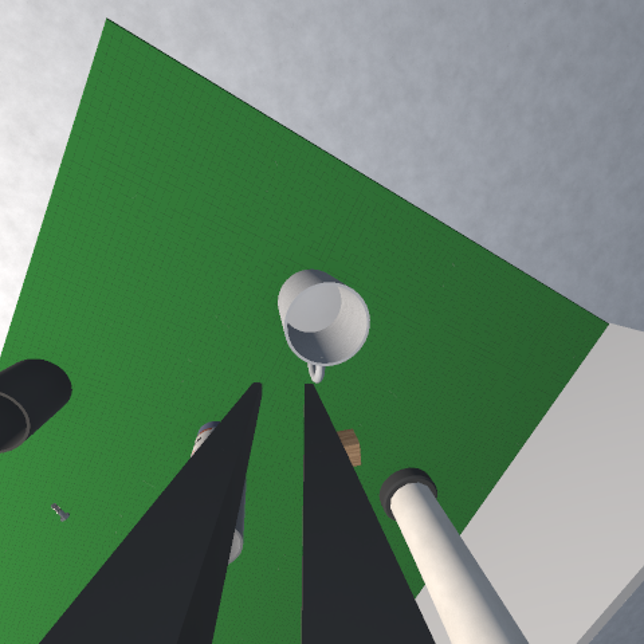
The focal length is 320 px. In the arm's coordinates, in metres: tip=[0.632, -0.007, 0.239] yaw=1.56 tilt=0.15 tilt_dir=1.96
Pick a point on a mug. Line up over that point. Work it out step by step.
Mug: at (322, 319)
Going straight down, the gripper lands at: (268, 293)
Error right in the image: about 0.068 m
Error up in the image: about -0.034 m
Image right, in the arm's axes = (cos(yaw), sin(yaw)) = (cos(1.56), sin(1.56)) = (0.011, 1.000)
Image up, in the arm's axes = (-sin(yaw), cos(yaw)) = (-1.000, 0.011)
Move = error right * image right + error up * image up = 0.068 * (0.011, 1.000) + (-0.034) * (-1.000, 0.011) = (0.035, 0.068) m
Goal = tip + move = (0.632, -0.007) + (0.035, 0.068) = (0.667, 0.061) m
Distance to move = sqrt(0.035^2 + 0.068^2) = 0.076 m
Lined up to begin with (within 0.02 m)? 0.076 >= 0.02, so no
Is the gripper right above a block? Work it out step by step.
Block: at (350, 446)
Going straight down, the gripper lands at: (268, 293)
Error right in the image: about 0.106 m
Error up in the image: about -0.205 m
Image right, in the arm's axes = (cos(yaw), sin(yaw)) = (cos(1.56), sin(1.56)) = (0.011, 1.000)
Image up, in the arm's axes = (-sin(yaw), cos(yaw)) = (-1.000, 0.011)
Move = error right * image right + error up * image up = 0.106 * (0.011, 1.000) + (-0.205) * (-1.000, 0.011) = (0.206, 0.104) m
Goal = tip + move = (0.632, -0.007) + (0.206, 0.104) = (0.838, 0.097) m
Distance to move = sqrt(0.206^2 + 0.104^2) = 0.231 m
Lined up (within 0.02 m)? 0.231 >= 0.02, so no
